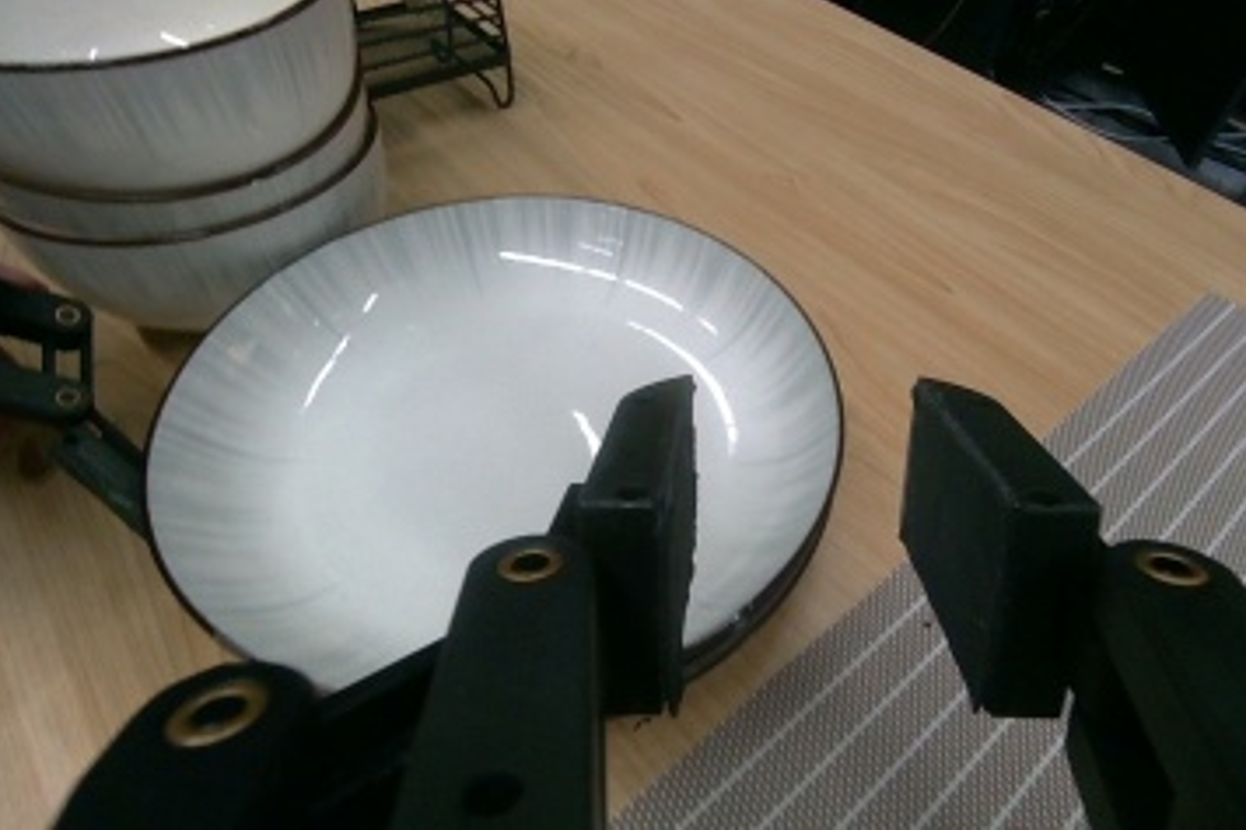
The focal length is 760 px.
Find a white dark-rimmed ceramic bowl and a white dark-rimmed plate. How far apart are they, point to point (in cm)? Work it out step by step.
White dark-rimmed ceramic bowl: pixel (159, 85), depth ≈ 18.0 cm
White dark-rimmed plate: pixel (400, 386), depth ≈ 24.5 cm
Offset across the image ≈ 7.6 cm
Depth offset = 24.5 - 18.0 = 6.5 cm
Straight-line distance = √(offset across the image² + depth offset²) = √(7.6² + 6.5²) = 10.0 cm
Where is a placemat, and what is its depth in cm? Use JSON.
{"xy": [1244, 453], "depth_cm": 27.9}
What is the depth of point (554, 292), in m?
0.273
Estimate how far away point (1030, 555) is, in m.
0.075
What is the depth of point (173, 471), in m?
0.187
